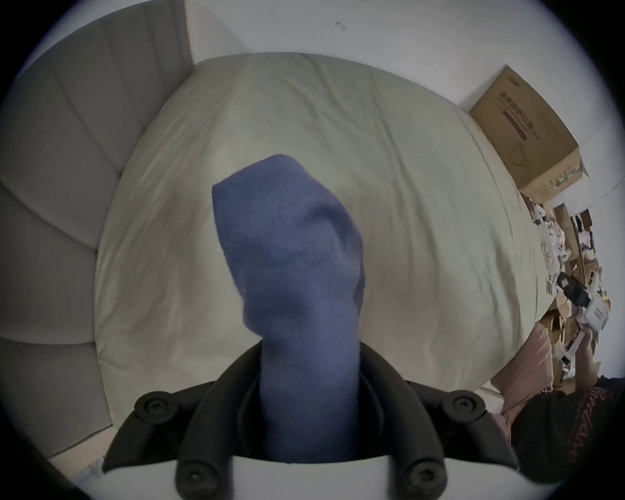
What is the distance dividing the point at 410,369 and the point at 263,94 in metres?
0.626

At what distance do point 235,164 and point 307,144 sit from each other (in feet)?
0.429

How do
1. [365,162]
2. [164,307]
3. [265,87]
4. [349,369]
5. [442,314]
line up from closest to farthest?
[349,369] → [164,307] → [442,314] → [365,162] → [265,87]

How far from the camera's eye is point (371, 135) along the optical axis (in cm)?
35.5

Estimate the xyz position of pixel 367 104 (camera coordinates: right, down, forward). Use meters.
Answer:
(0.149, -0.393, 0.405)

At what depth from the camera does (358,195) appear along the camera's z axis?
29.4 cm

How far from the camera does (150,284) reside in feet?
0.650

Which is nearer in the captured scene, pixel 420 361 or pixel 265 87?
pixel 420 361

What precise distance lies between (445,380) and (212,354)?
0.369 metres

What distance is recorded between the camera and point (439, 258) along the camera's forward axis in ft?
0.953

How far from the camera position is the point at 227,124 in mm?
302

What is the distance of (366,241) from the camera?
0.272 meters

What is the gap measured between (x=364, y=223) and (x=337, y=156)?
13.5cm

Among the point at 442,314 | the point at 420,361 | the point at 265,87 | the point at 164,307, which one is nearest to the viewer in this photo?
the point at 164,307

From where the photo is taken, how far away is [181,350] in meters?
0.184

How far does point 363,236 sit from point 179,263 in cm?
26.1

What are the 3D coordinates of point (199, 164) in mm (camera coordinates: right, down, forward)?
(-189, -146, 265)

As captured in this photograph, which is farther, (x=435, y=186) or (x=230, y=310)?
(x=435, y=186)

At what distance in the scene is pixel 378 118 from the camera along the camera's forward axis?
387 millimetres

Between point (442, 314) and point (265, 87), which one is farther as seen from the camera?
point (265, 87)

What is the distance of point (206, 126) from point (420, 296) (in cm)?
49.8

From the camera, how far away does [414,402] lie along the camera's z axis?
0.139 ft

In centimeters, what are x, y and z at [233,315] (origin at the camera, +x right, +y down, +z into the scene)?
(-9.5, 7.9, 21.0)
